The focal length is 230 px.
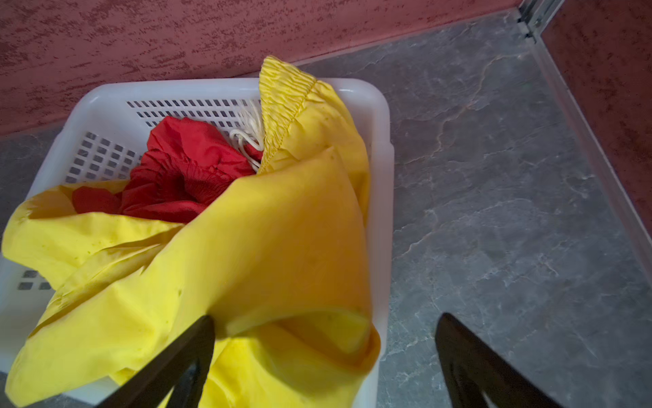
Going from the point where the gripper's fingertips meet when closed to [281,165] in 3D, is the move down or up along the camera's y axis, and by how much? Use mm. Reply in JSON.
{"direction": "up", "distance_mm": 76}

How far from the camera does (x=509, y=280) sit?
233 millimetres

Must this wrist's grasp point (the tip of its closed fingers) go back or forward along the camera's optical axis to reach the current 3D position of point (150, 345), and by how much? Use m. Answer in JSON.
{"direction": "forward", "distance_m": 0.046}

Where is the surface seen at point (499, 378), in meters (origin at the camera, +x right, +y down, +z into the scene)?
(0.049, 0.046, 0.062)

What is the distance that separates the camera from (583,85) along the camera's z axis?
31.0cm

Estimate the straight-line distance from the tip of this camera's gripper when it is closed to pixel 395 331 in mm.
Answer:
180

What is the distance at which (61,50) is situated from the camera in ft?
1.067

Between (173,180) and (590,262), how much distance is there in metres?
0.461

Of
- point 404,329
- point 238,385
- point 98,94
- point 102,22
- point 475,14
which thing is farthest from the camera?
point 475,14

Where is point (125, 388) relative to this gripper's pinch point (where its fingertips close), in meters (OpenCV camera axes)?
(-0.051, -0.003, -0.034)

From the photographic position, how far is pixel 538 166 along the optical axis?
259mm

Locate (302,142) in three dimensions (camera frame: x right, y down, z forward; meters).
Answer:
(-0.015, -0.042, 0.183)

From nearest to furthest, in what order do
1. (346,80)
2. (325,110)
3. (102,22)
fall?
(325,110) → (346,80) → (102,22)

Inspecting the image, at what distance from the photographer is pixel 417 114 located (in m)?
0.301

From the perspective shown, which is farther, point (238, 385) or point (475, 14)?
point (475, 14)

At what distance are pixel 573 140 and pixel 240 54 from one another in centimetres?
45.8

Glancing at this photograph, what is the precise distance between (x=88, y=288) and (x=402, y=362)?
0.285m

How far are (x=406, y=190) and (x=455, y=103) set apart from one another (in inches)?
5.12

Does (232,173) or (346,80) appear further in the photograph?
(232,173)

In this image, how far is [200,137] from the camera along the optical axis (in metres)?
0.258

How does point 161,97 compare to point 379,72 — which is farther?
point 379,72

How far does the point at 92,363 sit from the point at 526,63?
0.513 meters

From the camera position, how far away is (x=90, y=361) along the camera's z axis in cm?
14.6

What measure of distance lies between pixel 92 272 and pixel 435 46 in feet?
1.511

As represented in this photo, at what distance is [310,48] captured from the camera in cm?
36.8

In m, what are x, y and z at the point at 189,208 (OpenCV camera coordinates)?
(-0.133, 0.010, 0.230)

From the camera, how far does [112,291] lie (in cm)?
14.1
